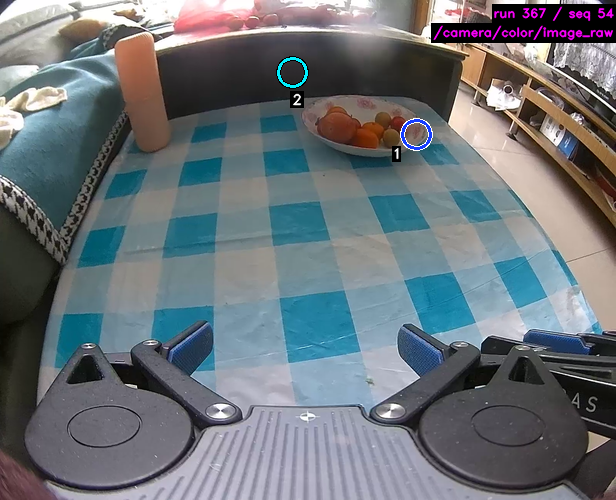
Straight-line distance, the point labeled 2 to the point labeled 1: 24.2cm.
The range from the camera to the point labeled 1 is 37.4cm.
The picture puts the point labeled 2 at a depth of 42.7cm.
